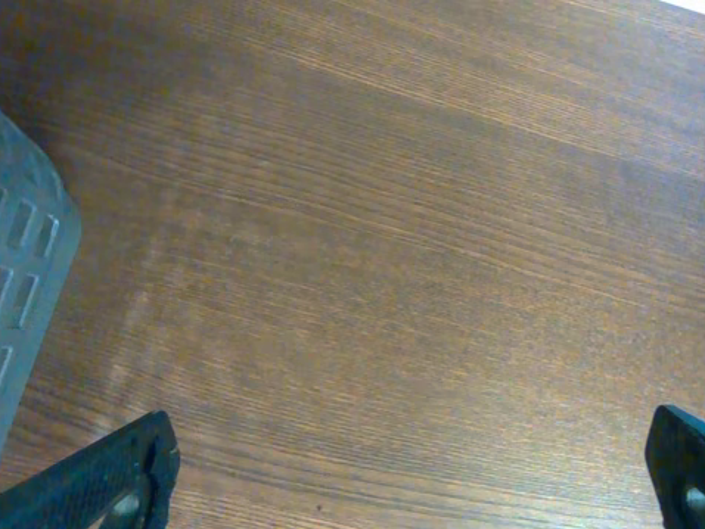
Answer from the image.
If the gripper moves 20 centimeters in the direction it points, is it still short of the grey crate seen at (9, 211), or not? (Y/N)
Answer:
N.
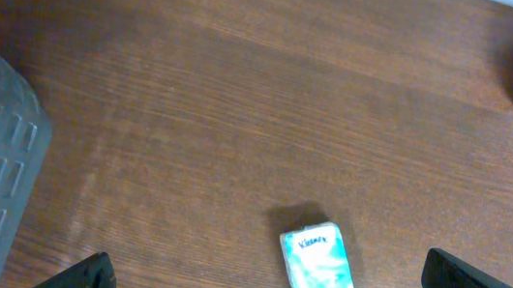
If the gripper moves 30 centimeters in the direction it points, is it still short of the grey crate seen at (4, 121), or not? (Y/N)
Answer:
N.
